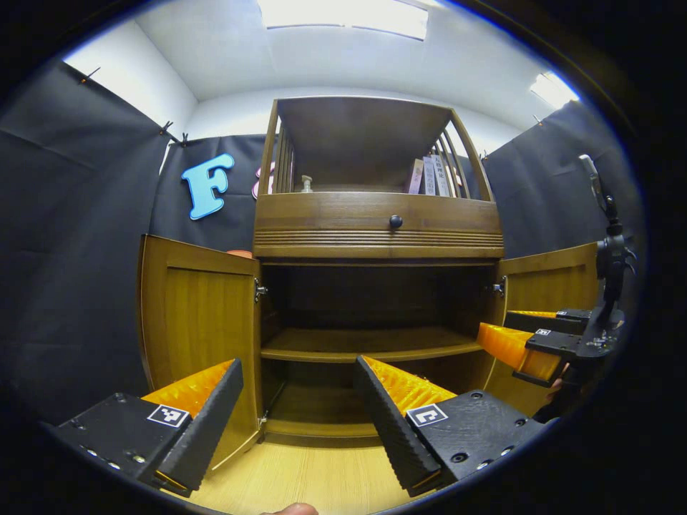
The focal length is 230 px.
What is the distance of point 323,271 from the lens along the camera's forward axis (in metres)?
0.73

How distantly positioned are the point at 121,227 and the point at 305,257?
2.244 feet

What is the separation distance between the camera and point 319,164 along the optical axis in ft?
2.76

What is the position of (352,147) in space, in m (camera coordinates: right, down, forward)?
(0.048, -0.455, 0.753)

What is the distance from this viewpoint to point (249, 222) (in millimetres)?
792

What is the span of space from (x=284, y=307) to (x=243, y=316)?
1.081 ft

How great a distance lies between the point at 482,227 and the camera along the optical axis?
421 millimetres

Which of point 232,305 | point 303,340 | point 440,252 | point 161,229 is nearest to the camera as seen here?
point 232,305

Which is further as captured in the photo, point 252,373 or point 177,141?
point 177,141

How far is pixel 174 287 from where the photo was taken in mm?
188

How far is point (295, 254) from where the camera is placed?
0.39 m

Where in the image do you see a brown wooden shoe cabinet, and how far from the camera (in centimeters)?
(378, 225), 41.3 centimeters

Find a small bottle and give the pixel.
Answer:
[307, 184]

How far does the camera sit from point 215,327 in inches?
10.22

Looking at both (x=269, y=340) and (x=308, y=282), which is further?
(x=308, y=282)

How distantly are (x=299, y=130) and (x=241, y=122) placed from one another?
3.080 feet

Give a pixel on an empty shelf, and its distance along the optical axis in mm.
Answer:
(371, 343), 493 mm

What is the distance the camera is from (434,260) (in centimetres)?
41.2

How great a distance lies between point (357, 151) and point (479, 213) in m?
0.54

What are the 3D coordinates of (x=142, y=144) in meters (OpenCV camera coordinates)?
(-0.768, -0.533, 0.535)
